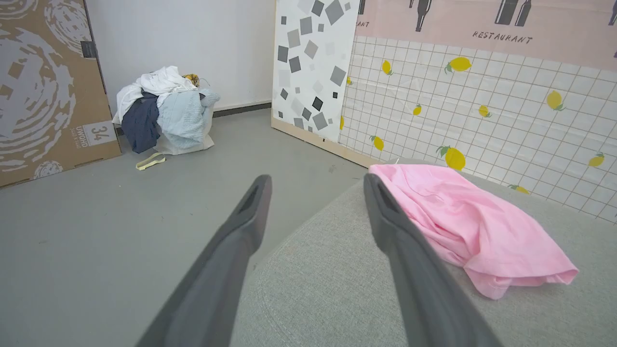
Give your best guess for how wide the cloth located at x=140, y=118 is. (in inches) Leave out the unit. 6.0
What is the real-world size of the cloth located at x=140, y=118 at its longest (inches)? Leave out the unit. 9.5
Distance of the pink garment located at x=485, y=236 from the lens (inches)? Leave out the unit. 9.9
